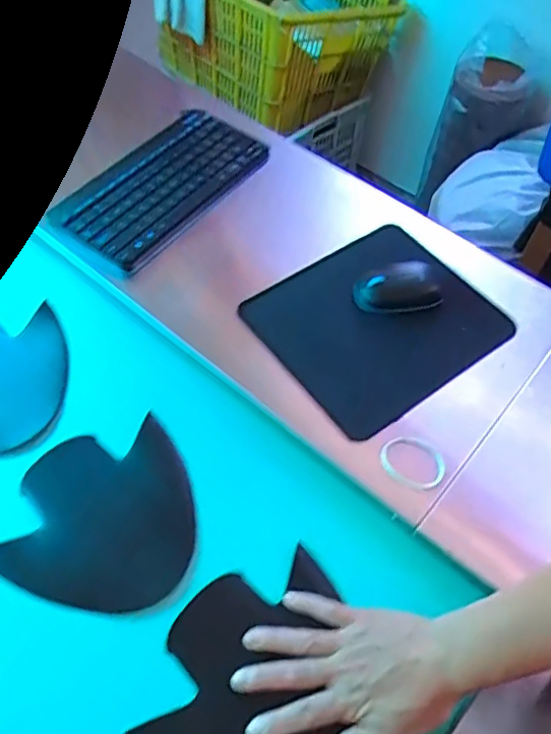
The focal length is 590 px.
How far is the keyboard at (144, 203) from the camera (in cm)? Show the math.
Edges: (85, 249), (232, 126)
Physical size: about 24.4 cm
Apparent size = sqrt((232 - 85)^2 + (249 - 126)^2) = 192 px
Distance from the camera = focal length * physical size / apparent size = 590 * 24.4 / 192 = 75.0 cm
